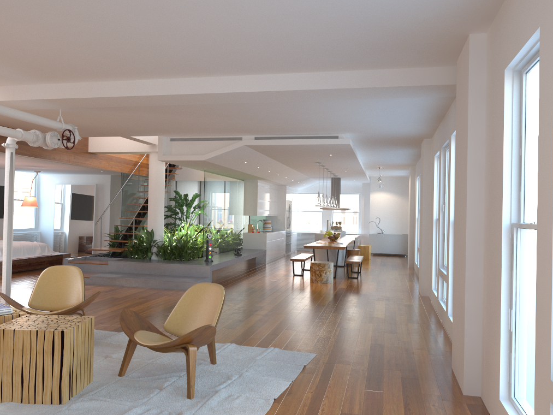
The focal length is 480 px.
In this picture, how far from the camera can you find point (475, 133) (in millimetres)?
3750

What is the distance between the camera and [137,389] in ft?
12.2

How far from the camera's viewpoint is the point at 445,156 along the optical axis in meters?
6.77

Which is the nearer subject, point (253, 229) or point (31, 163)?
point (31, 163)

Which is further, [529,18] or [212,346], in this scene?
[212,346]

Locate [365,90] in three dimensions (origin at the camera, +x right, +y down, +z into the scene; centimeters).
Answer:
(90, -118, 487)

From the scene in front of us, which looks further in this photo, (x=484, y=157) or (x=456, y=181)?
(x=456, y=181)

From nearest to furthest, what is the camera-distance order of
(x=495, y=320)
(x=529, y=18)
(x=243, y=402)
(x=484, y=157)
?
(x=529, y=18) → (x=495, y=320) → (x=243, y=402) → (x=484, y=157)

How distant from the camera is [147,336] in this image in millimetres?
3856

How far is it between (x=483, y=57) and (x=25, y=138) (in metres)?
5.17

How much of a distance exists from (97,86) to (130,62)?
95 centimetres

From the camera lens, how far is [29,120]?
5.62 m

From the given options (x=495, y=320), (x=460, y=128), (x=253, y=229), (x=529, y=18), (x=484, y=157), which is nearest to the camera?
(x=529, y=18)

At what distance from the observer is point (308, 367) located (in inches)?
171

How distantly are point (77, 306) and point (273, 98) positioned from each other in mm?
2938

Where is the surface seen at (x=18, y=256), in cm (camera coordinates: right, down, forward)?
(-559, 107, 1047)

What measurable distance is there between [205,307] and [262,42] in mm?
2301

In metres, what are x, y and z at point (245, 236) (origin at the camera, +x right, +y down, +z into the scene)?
(-0.84, 0.79, 13.30)

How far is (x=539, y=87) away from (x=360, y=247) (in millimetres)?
12493

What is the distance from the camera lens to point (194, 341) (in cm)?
368

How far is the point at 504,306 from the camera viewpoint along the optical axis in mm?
3115

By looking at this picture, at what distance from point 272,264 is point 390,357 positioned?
842cm

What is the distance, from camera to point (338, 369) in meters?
4.29
